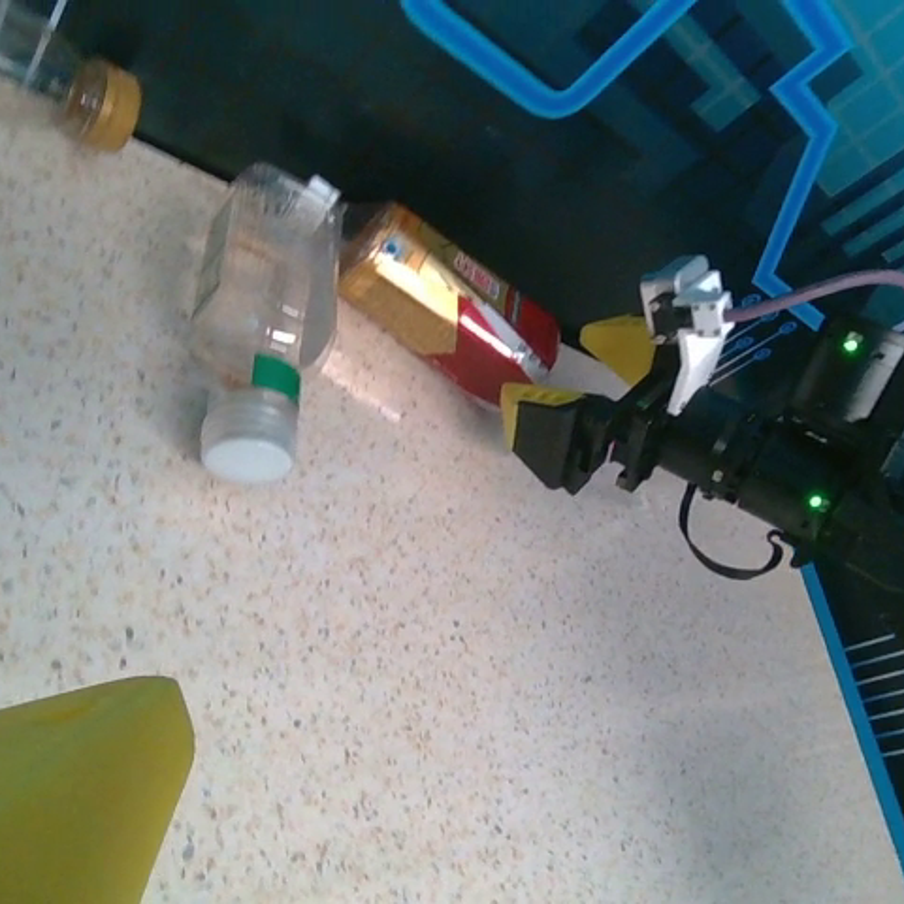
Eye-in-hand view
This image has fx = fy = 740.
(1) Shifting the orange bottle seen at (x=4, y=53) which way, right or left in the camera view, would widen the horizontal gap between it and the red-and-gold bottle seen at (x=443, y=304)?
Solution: left
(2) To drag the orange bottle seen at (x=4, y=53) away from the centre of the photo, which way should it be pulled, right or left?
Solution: left
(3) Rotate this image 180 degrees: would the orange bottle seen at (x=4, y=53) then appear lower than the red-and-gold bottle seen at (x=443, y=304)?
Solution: yes
